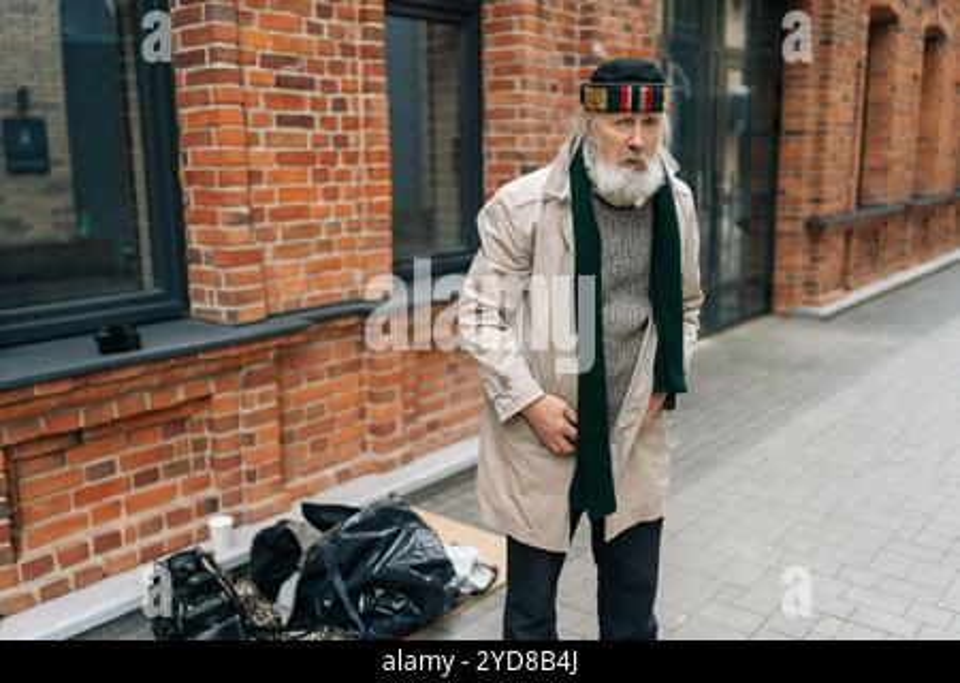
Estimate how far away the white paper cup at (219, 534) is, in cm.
391.1
